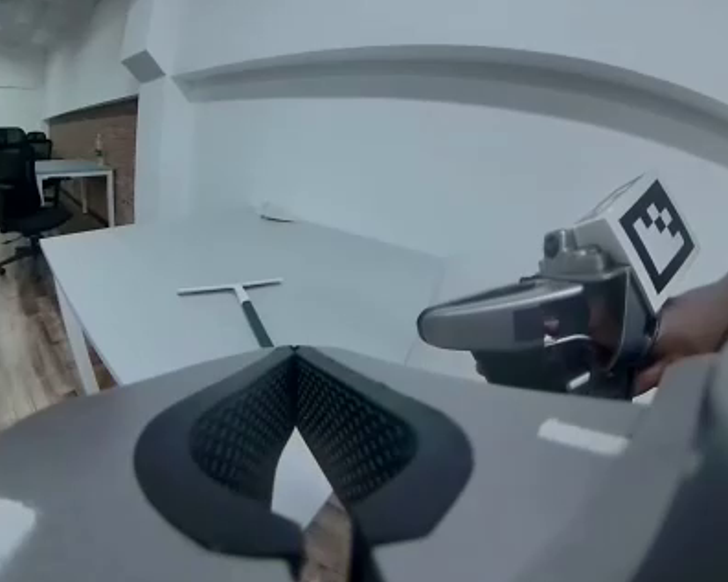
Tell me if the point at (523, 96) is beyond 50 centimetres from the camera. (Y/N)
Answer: Y
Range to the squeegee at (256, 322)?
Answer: 48.6 centimetres
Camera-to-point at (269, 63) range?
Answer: 95.0 centimetres
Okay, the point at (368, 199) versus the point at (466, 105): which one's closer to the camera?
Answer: the point at (466, 105)
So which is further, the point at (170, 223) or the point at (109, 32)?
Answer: the point at (109, 32)
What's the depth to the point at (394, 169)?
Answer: 104.2 centimetres
